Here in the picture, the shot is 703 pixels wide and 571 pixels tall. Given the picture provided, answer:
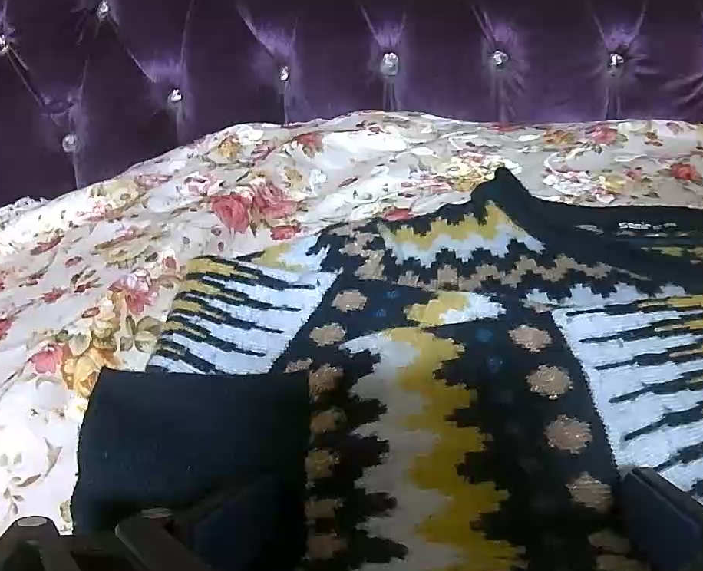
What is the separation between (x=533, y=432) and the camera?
13.5cm

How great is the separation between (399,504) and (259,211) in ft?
0.635

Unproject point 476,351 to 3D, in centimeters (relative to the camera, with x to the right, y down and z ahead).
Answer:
(3.6, 1.9, 16.2)

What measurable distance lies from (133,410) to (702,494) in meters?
0.145

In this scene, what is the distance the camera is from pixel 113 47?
1.436 feet

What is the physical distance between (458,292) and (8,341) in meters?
0.205

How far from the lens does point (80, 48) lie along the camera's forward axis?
432 mm

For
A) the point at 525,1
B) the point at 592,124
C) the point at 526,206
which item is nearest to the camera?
the point at 526,206

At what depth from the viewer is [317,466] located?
0.135m

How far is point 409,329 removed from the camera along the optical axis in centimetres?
17.6

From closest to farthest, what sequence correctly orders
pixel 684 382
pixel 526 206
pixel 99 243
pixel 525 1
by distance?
1. pixel 684 382
2. pixel 526 206
3. pixel 99 243
4. pixel 525 1

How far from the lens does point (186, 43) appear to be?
0.445 metres

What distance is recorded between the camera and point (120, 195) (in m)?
0.372

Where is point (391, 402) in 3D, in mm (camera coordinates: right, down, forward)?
(10, 31, 150)

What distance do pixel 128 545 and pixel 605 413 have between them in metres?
0.117

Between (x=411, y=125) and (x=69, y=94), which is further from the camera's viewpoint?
(x=69, y=94)

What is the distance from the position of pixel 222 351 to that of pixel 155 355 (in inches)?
0.91

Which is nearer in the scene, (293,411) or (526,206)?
(293,411)

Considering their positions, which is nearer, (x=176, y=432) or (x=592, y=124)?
(x=176, y=432)

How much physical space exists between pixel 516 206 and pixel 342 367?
13.2 cm

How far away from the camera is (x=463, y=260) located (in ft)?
0.750

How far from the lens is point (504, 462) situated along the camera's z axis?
12.8 cm

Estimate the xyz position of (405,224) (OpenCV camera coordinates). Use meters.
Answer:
(0.024, -0.028, 0.260)
